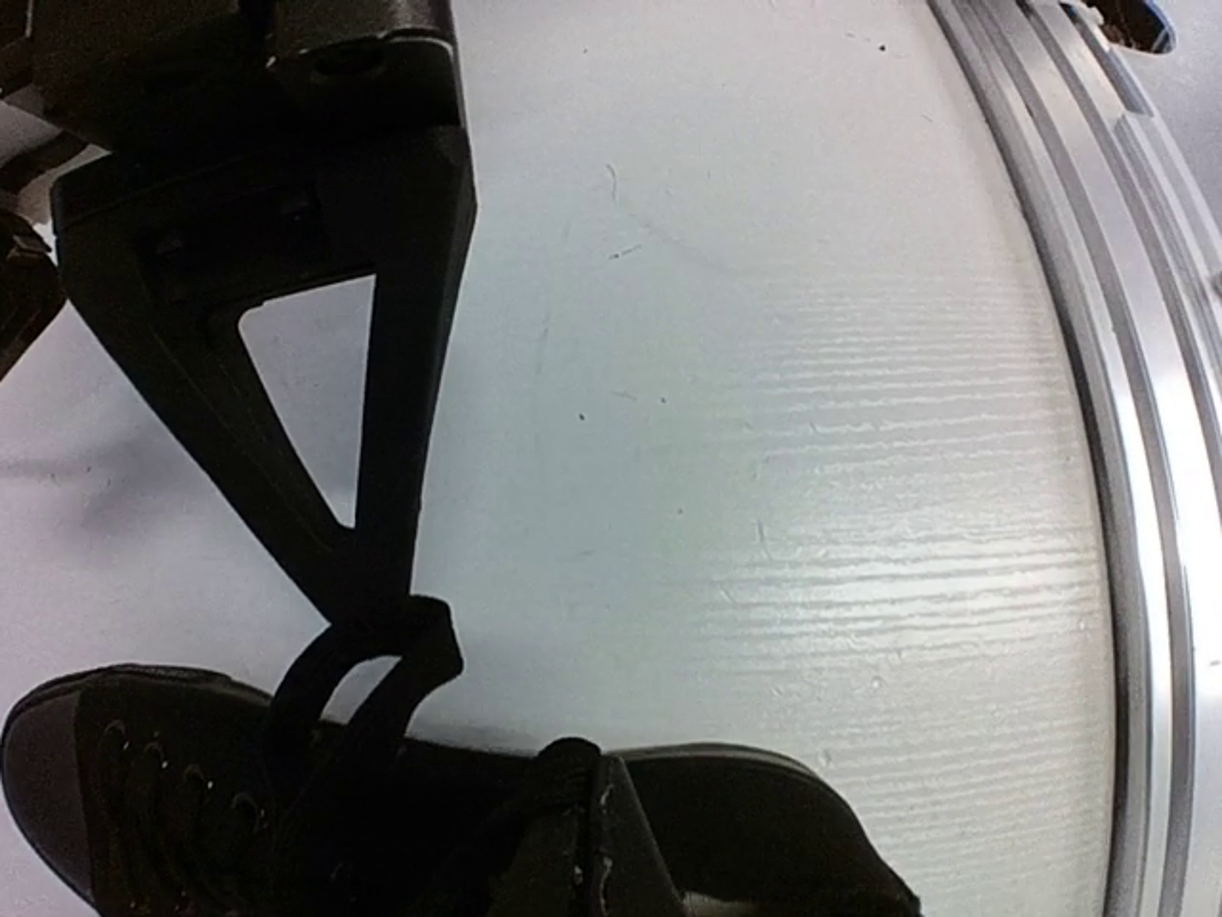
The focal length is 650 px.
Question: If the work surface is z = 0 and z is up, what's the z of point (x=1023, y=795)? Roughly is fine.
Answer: 0 centimeters

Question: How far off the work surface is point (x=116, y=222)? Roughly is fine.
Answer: 12 centimeters

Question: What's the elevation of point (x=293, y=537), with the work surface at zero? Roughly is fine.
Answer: 8 centimeters

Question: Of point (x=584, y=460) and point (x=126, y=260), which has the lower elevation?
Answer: Point (x=584, y=460)

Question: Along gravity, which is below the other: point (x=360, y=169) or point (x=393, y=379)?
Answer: Point (x=393, y=379)

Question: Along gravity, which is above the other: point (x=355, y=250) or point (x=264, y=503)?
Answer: Point (x=355, y=250)

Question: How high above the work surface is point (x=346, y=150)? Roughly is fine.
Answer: 11 centimeters

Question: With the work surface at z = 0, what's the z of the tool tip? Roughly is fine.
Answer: 6 centimeters

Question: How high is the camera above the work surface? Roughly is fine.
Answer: 17 centimeters

